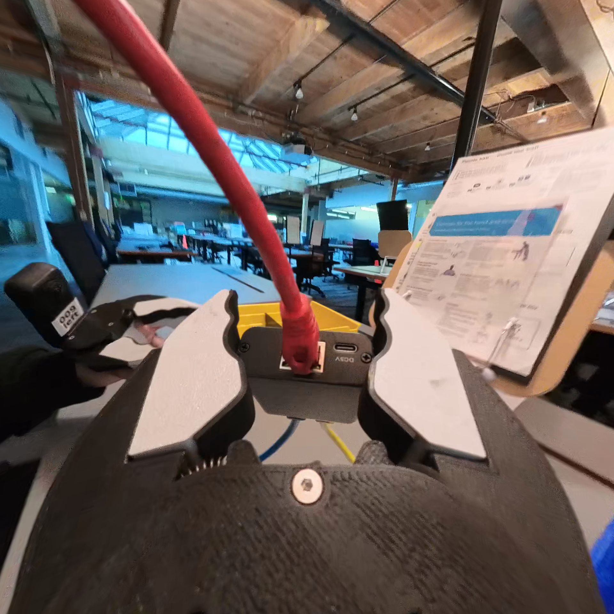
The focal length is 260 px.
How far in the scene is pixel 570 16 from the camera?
2.069 metres

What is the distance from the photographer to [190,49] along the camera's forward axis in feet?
11.824

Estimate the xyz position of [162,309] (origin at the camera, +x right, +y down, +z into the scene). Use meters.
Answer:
(-0.178, 0.003, 0.317)

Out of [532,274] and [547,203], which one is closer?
[532,274]

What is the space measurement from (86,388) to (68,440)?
6.9 cm

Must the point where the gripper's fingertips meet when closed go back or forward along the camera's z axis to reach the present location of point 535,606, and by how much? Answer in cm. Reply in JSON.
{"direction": "back", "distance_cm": 10.7}

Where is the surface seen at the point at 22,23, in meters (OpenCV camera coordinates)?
(-3.592, -3.584, 3.256)

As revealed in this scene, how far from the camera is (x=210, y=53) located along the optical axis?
3690 millimetres

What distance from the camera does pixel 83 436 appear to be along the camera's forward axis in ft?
0.204

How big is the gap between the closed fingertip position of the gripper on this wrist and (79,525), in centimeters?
11.6

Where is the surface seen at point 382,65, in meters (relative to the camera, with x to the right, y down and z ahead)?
(1.046, -3.332, 3.548)

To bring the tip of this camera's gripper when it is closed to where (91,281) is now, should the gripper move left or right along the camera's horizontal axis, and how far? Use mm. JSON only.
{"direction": "left", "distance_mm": 968}

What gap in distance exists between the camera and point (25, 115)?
4.813 m

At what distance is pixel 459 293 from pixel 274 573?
515 mm

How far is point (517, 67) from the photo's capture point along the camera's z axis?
3.324 meters

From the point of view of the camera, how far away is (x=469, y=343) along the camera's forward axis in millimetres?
416

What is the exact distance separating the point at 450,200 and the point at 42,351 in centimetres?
75.5

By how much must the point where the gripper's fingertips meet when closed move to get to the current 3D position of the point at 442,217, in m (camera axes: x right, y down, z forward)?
(0.296, -0.188, 0.417)

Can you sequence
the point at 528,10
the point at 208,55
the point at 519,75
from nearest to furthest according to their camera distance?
the point at 528,10, the point at 519,75, the point at 208,55

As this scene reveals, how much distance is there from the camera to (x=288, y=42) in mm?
3215

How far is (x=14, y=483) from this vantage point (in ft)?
0.945

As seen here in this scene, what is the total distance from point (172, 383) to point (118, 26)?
7.7 centimetres

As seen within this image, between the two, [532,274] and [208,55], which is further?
[208,55]

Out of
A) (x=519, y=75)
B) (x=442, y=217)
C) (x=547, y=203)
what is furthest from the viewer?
(x=519, y=75)

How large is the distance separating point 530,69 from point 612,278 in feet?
15.755

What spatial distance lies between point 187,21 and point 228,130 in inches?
70.21

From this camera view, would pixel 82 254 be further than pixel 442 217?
Yes
